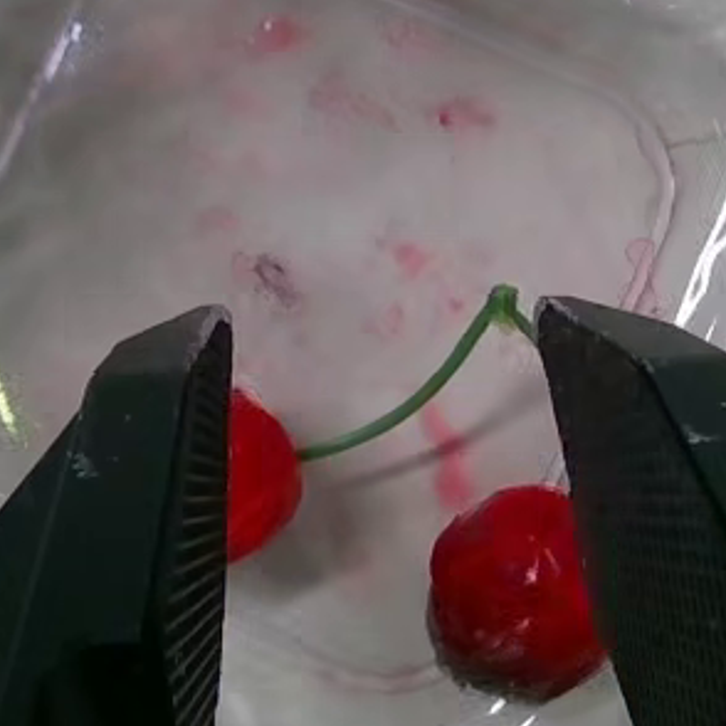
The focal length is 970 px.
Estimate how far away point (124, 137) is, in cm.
16.0
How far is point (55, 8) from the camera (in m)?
0.161
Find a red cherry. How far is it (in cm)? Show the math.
Pixel: (507, 601)
Edge pixels: (486, 501), (529, 696)
Apparent size = √((529 - 486)² + (696 - 501)²) = 200 px
True size ≈ 2.6 cm
Depth = focal length × true size / apparent size = 970 × 2.6 / 200 = 12.6 cm
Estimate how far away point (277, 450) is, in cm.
14.3
